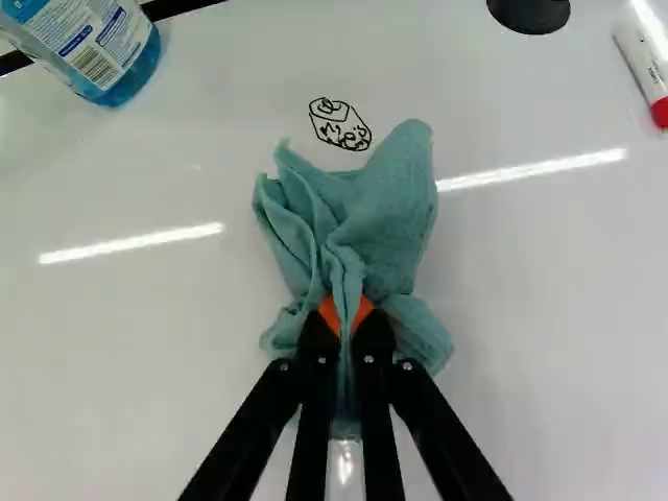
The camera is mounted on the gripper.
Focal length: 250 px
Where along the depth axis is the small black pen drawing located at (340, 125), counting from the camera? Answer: It's 24.7 centimeters away.
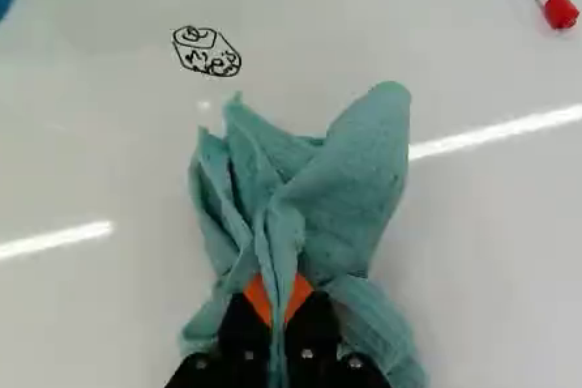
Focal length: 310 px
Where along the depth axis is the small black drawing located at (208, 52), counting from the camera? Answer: It's 28.0 centimeters away.
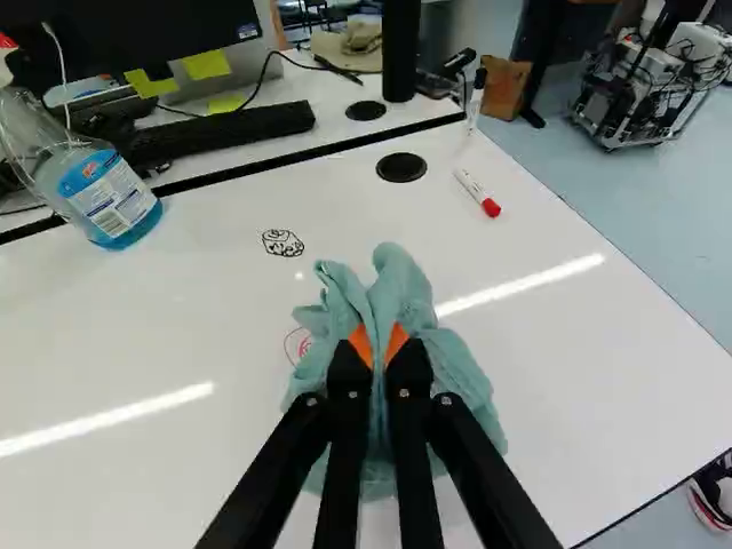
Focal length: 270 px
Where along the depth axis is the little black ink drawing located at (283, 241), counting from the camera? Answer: It's 39.8 centimeters away.
